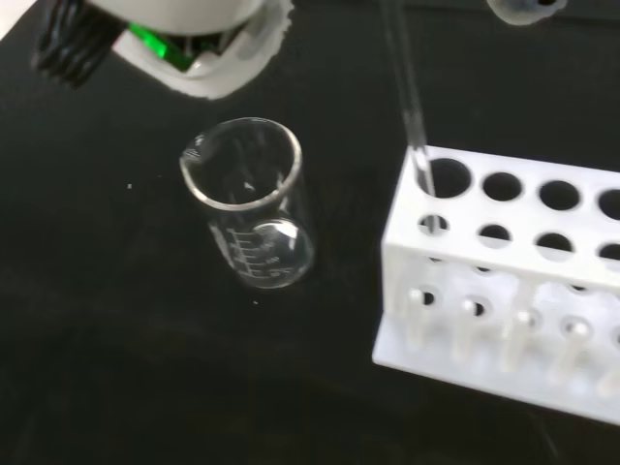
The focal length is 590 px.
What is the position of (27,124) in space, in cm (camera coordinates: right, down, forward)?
(-24.7, -9.5, 51.9)

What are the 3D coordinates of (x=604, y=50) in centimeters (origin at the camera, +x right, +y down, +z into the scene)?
(23.5, -14.7, 48.1)

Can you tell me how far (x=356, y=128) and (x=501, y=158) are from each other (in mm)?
165

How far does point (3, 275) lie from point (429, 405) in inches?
12.26

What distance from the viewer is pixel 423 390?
347 mm

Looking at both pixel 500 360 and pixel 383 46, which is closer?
pixel 500 360

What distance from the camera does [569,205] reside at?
15.34 inches

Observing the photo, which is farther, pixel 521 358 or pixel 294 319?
pixel 294 319

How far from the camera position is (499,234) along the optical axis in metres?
0.309

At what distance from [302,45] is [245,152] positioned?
208 mm

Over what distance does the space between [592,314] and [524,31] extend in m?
0.266

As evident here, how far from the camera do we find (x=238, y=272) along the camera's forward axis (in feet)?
1.273

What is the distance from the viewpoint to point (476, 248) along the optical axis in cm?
29.6

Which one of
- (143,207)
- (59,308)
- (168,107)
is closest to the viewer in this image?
(59,308)

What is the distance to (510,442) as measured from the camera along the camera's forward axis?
325 millimetres

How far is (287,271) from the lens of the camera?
384 millimetres

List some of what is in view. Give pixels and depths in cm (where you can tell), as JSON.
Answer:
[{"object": "empty beaker", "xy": [254, 208]}, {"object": "rack", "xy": [504, 291], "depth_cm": 37.0}, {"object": "rod", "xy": [411, 108], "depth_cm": 46.8}]

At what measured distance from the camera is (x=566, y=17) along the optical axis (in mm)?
508
